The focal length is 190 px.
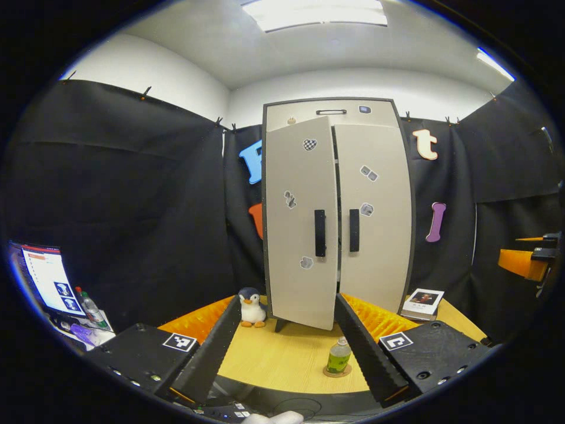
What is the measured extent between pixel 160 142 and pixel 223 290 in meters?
1.16

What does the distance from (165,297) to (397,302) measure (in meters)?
1.09

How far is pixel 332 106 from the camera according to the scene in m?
0.57

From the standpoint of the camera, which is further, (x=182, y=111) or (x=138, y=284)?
(x=182, y=111)

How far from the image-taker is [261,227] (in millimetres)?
1270

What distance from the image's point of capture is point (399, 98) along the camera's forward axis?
1.20 metres

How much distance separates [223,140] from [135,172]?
30.58 inches

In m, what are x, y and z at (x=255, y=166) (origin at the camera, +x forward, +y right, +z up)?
(1.246, -0.185, 0.355)

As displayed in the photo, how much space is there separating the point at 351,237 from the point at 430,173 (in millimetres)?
894

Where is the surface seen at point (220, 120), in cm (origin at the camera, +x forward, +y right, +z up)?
(118.8, -45.9, 76.7)

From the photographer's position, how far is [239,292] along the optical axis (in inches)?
30.65

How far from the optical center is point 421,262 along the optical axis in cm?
92.4

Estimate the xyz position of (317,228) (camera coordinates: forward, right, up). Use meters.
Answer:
(0.508, 0.096, -0.051)

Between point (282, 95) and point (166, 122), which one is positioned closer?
point (166, 122)

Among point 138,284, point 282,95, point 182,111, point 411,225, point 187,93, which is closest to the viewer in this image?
point 411,225

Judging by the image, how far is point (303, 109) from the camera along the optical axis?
0.60m

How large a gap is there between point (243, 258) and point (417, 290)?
1123 millimetres

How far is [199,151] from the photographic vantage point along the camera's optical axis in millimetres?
1056

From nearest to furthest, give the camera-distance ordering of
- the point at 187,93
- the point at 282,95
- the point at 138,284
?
1. the point at 138,284
2. the point at 187,93
3. the point at 282,95

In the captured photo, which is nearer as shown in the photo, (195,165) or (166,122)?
(166,122)

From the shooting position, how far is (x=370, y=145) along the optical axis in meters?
0.53

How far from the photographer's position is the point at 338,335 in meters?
0.59

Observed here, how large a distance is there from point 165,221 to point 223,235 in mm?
487
